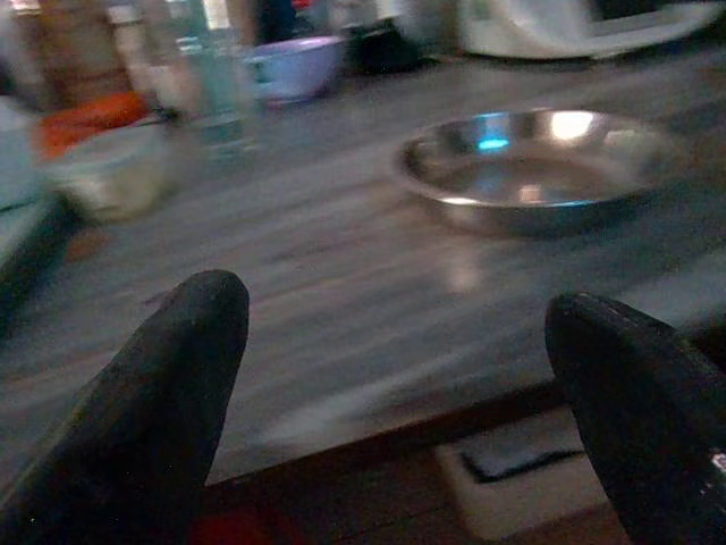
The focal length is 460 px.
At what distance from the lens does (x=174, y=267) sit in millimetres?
250

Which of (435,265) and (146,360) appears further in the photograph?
(435,265)

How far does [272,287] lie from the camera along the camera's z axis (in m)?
0.22

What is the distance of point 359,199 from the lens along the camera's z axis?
0.29 m

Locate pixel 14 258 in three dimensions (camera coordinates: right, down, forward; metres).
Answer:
(-0.193, -0.008, 0.249)

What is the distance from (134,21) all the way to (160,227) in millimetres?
410

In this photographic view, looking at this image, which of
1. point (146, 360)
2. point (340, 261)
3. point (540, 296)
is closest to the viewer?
point (146, 360)

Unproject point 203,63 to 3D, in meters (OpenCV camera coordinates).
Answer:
(-0.141, -0.180, 0.393)

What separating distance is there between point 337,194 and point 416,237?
0.08 meters

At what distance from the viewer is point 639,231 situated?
0.708 ft

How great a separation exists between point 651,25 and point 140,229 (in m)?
0.57

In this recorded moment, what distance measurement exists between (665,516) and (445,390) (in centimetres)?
9.3

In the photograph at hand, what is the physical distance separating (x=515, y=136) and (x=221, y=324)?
0.28 meters

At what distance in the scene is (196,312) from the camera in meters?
0.08

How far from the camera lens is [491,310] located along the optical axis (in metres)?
0.18

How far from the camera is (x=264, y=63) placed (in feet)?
1.72

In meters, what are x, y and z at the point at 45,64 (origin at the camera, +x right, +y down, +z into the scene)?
(-0.390, -0.253, 0.555)

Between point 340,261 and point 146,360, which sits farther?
point 340,261

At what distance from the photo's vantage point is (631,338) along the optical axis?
0.07 meters

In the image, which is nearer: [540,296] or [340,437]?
[340,437]

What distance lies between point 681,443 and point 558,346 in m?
0.04

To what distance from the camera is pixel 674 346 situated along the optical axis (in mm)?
71

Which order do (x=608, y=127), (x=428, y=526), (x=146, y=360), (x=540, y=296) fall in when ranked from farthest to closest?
(x=428, y=526)
(x=608, y=127)
(x=540, y=296)
(x=146, y=360)
